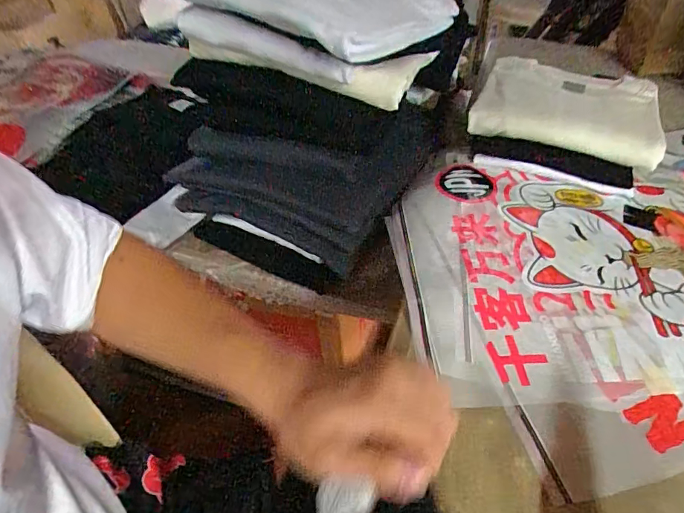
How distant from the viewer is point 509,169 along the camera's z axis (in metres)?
0.542

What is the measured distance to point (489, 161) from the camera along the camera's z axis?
1.798 feet

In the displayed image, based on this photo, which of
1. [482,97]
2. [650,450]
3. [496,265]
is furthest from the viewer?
[482,97]

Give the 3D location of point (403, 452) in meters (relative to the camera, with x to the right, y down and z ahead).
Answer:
(0.035, 0.111, 0.248)

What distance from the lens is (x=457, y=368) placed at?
0.351 m

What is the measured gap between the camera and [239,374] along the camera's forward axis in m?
0.324

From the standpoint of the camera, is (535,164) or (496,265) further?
(535,164)

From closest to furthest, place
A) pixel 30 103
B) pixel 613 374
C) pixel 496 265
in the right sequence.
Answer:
pixel 613 374, pixel 496 265, pixel 30 103

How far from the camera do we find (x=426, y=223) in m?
0.477

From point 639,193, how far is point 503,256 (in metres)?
0.214

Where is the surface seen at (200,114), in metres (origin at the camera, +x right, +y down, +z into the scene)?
(-0.247, -0.248, 0.787)

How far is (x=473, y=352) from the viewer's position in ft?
1.185

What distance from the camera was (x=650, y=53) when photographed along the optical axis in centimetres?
70.4

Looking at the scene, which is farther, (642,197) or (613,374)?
(642,197)

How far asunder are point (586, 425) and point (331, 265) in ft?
1.033

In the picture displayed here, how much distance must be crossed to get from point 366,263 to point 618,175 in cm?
31.4

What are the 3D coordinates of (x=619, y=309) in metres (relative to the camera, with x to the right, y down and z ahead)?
(0.256, 0.049, 0.393)

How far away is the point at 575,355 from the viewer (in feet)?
1.181

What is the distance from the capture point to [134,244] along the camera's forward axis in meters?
0.367

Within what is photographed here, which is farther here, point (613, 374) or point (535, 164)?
point (535, 164)

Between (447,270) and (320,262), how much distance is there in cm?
17.6

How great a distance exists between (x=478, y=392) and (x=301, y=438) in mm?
148

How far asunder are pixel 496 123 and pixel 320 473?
0.458 metres
